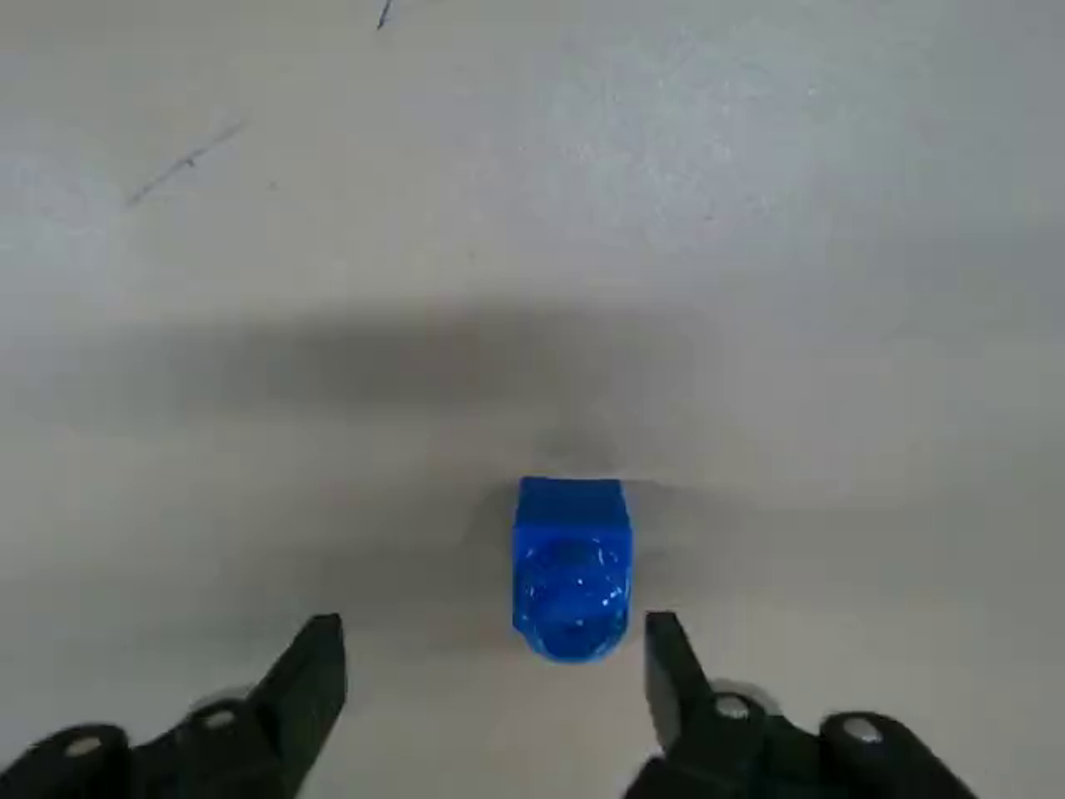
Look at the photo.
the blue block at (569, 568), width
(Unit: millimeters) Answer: 30 millimeters.
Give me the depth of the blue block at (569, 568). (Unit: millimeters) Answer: 157 millimeters.
